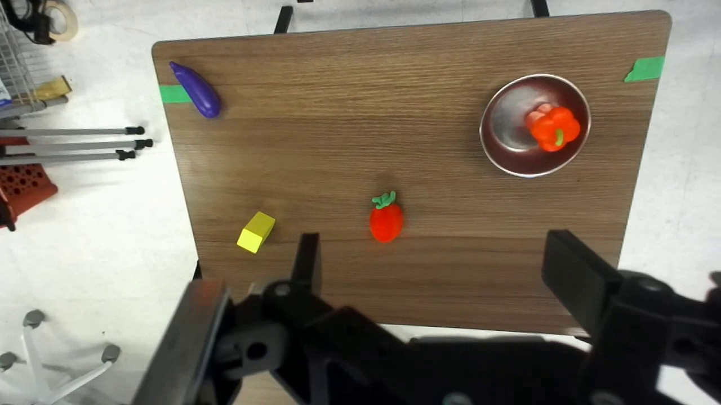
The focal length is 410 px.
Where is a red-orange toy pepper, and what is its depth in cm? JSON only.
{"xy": [555, 130], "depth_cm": 45.2}
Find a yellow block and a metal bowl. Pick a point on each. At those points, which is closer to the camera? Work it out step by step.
Yellow block: pixel (256, 232), depth: about 60.2 cm
Metal bowl: pixel (507, 121), depth: about 51.1 cm
Comparison: 51.1 < 60.2
Closer to the camera: metal bowl
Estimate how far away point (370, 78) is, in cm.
52.5
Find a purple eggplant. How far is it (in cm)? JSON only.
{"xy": [197, 91], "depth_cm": 54.1}
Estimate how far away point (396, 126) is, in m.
0.545
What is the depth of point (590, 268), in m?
0.130
